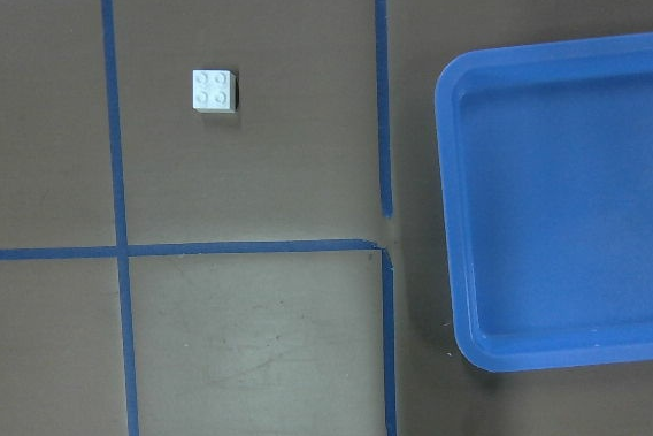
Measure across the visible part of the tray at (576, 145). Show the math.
True span ≈ 26.3 cm
Edge pixels: (573, 41), (600, 362)
Span in the image = sqrt((600 - 573)^2 + (362 - 41)^2) = 322 px
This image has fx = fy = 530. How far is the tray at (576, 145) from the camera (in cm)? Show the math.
Distance from the camera = focal length * true span / span in the image = 530 * 26.3 / 322 = 43.3 cm
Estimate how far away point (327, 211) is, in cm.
47.8
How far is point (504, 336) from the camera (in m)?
0.480
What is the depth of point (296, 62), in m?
0.468
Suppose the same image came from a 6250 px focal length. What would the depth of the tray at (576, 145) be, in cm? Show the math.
Distance from the camera = focal length * true span / span in the image = 6250 * 26.3 / 322 = 510.5 cm
